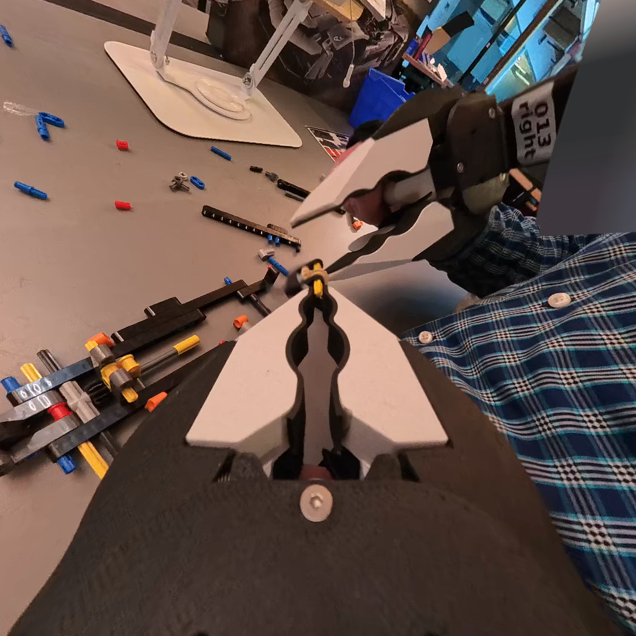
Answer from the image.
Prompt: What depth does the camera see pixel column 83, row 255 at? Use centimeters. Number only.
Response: 18.4

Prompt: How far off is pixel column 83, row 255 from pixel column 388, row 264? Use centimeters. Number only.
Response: 20.8

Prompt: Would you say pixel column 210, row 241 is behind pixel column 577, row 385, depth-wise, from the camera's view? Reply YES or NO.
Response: YES.

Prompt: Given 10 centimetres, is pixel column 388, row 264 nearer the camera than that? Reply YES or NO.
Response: NO.

